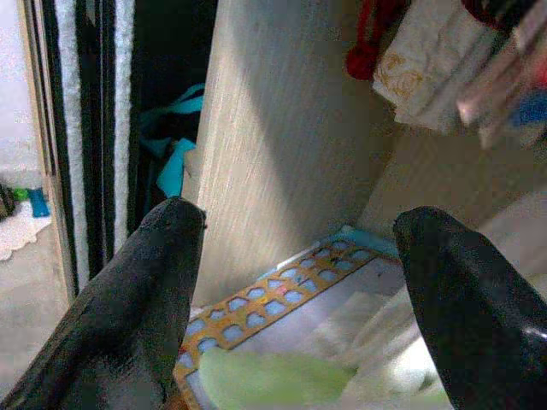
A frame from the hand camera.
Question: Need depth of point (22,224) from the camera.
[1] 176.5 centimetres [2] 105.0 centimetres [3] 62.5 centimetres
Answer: [2]

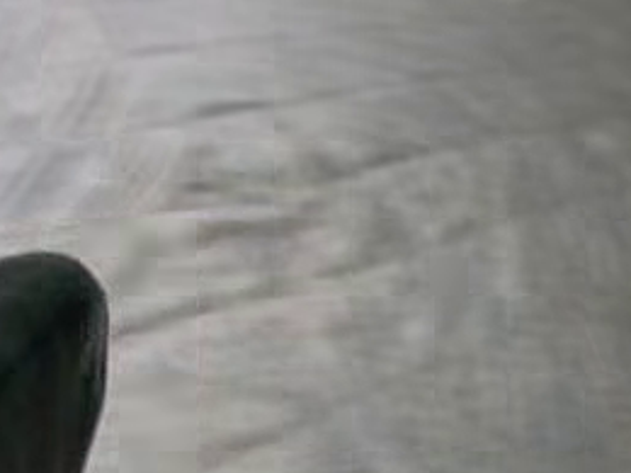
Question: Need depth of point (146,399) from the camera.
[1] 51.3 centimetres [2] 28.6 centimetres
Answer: [1]

